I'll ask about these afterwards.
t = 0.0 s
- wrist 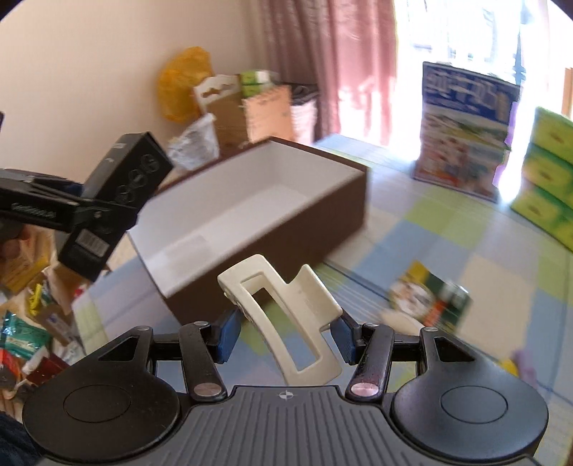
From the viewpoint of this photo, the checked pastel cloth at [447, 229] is 429 millimeters away.
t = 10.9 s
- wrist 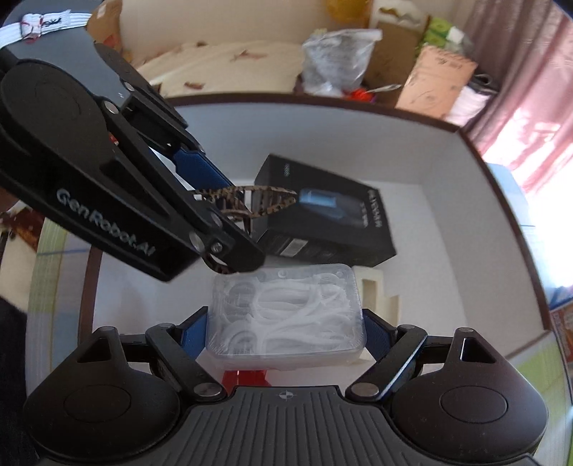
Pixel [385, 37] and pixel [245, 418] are 1152 millimeters apart.
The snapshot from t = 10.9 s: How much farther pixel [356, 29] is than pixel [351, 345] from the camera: 578 millimeters.
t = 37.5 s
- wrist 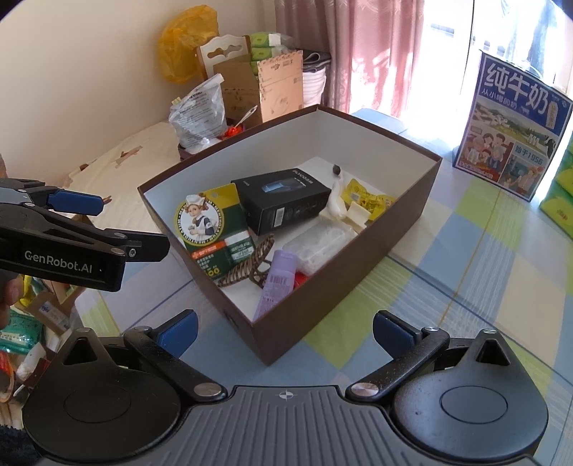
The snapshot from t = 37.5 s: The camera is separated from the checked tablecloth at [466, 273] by 331 millimeters.
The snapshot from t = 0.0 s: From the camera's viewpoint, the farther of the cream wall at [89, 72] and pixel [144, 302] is the cream wall at [89, 72].
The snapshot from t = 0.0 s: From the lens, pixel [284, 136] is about 1444 millimeters away.
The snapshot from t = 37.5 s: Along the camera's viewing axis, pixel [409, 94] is 1226 millimeters out.
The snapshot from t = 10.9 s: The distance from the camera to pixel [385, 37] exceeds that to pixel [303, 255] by 539 millimeters.
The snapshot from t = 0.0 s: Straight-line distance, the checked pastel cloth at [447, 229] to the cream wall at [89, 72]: 1832 millimeters.
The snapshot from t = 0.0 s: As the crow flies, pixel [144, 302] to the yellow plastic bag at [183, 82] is 1378 millimeters.
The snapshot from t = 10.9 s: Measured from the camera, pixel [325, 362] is 110 millimeters away.
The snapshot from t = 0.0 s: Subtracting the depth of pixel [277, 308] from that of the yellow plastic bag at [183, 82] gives 881 millimeters.
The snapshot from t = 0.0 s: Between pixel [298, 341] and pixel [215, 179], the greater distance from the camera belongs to pixel [215, 179].
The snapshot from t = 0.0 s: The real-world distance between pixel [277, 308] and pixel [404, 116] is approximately 1457 millimeters.
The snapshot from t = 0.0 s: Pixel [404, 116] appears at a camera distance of 1318 millimeters.
